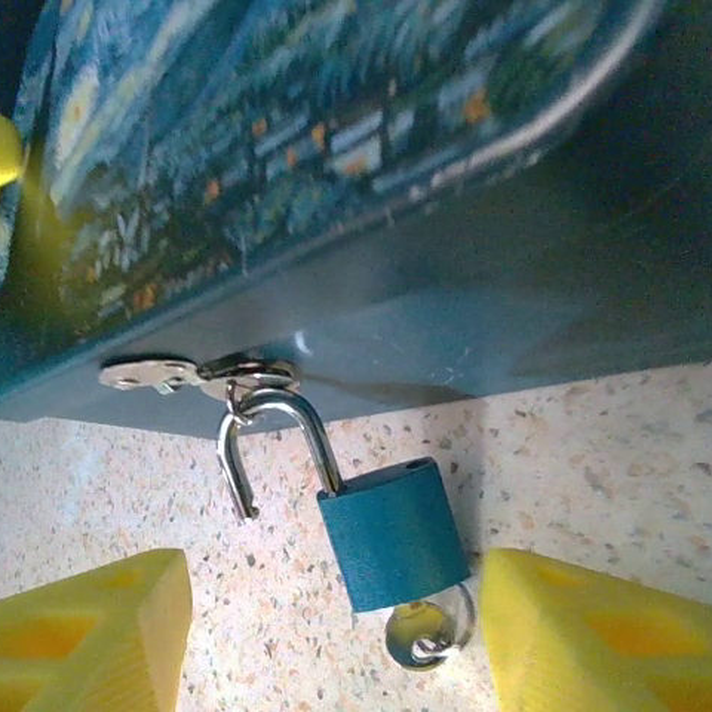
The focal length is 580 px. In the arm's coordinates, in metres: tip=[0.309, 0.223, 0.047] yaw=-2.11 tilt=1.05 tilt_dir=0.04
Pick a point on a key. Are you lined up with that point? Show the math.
Key: at (427, 635)
Spot straight below the gripper: (409, 576)
Gap right in the image ≈ -0.007 m (as if seen from straight overhead; perspective puts the point's pixel right of the landing spot)
Gap up in the image ≈ -0.012 m
Image right, in the arm's axes = (cos(yaw), sin(yaw)) = (cos(-2.11), sin(-2.11)) = (-0.513, -0.858)
Image up, in the arm's axes = (-sin(yaw), cos(yaw)) = (0.858, -0.513)
Move = gap right × image right + gap up × image up = -0.007 × (-0.513, -0.858) + (-0.012) × (0.858, -0.513) = (-0.007, 0.012) m
Target = tip + move = (0.309, 0.223) + (-0.007, 0.012) = (0.302, 0.235) m
Length of the move = √((-0.007)² + 0.012²) = 0.014 m
Lined up (within 0.02 m)? 0.014 < 0.02, so yes
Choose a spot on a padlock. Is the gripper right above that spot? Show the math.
Padlock: at (393, 534)
Spot straight below the gripper: (409, 576)
Gap right in the image ≈ -0.002 m
Gap up in the image ≈ 0.007 m
Image right, in the arm's axes = (cos(yaw), sin(yaw)) = (cos(-2.11), sin(-2.11)) = (-0.513, -0.858)
Image up, in the arm's axes = (-sin(yaw), cos(yaw)) = (0.858, -0.513)
Move = gap right × image right + gap up × image up = -0.002 × (-0.513, -0.858) + 0.007 × (0.858, -0.513) = (0.007, -0.002) m
Target = tip + move = (0.309, 0.223) + (0.007, -0.002) = (0.316, 0.221) m
Length of the move = √(0.007² + (-0.002)²) = 0.007 m
Lined up (within 0.02 m)? 0.007 < 0.02, so yes
